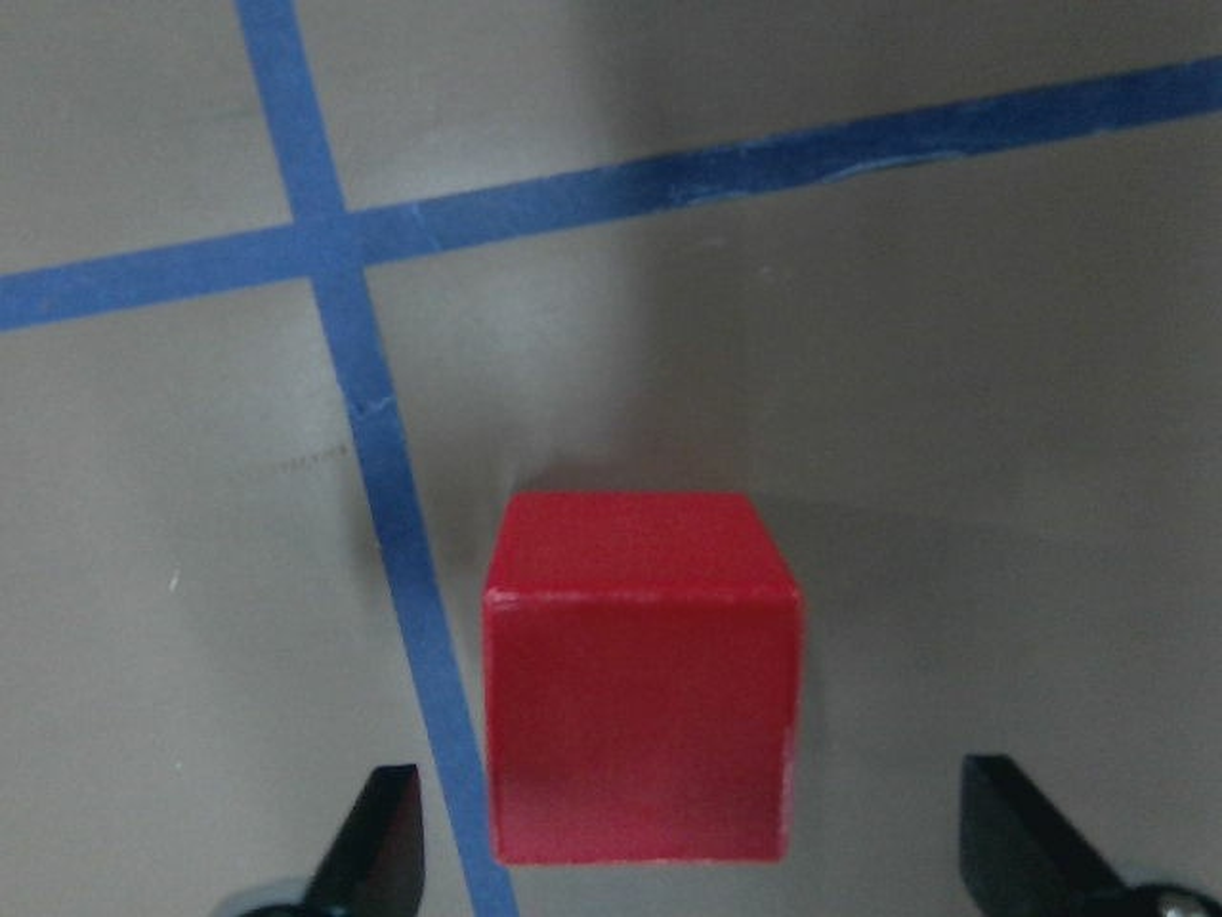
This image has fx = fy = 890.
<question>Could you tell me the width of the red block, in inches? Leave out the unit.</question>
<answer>1.9</answer>
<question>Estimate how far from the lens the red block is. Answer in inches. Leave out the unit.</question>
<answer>5.4</answer>
